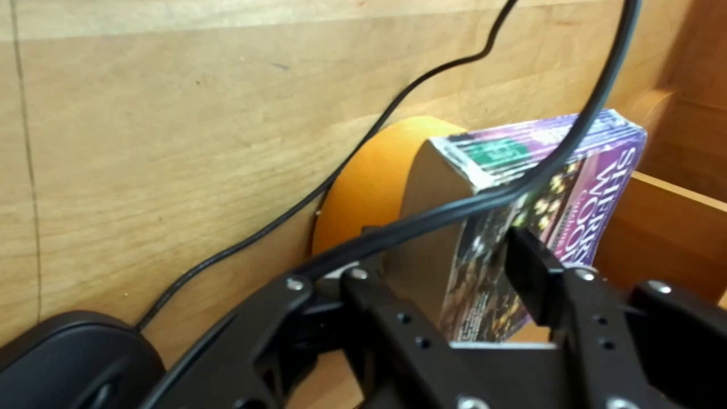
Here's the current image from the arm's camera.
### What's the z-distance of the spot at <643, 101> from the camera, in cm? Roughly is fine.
43 cm.

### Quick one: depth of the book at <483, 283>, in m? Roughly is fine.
0.16 m.

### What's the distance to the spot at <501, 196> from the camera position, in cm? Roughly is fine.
13 cm.

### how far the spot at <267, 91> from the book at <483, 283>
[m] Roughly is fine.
0.11 m.

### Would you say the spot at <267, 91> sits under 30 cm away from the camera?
Yes.

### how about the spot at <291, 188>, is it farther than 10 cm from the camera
Yes.

